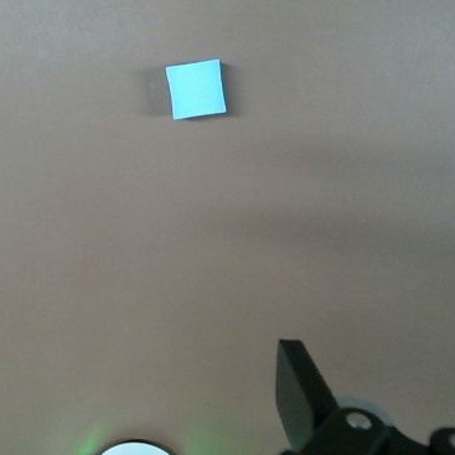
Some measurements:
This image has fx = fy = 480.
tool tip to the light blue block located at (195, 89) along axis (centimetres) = 39.9
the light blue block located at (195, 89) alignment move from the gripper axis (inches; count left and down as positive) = (-1.7, -5.4)
